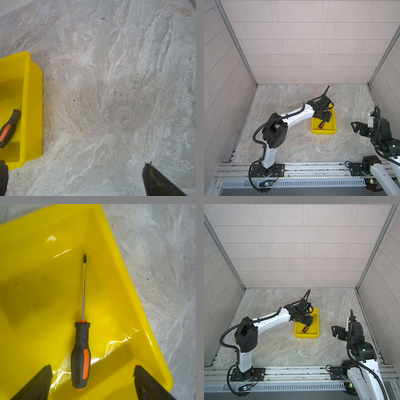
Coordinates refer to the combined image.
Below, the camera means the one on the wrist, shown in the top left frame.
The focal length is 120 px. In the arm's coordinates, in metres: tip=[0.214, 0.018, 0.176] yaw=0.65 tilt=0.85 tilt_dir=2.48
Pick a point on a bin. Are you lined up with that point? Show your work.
Bin: pixel (34, 107)
Going straight down, the gripper lands at: (103, 153)
Gap right in the image ≈ -0.144 m
Gap up in the image ≈ 0.092 m
Image right, in the arm's axes = (cos(yaw), sin(yaw)) = (cos(0.65), sin(0.65)) = (0.796, 0.605)
Image up, in the arm's axes = (-sin(yaw), cos(yaw)) = (-0.605, 0.796)
Move = gap right × image right + gap up × image up = -0.144 × (0.796, 0.605) + 0.092 × (-0.605, 0.796) = (-0.170, -0.014) m
Goal = tip + move = (0.214, 0.018) + (-0.170, -0.014) = (0.044, 0.004) m
Distance to move = √((-0.170)² + (-0.014)²) = 0.171 m
Lined up (within 0.02 m)? 0.171 ≥ 0.02, so no
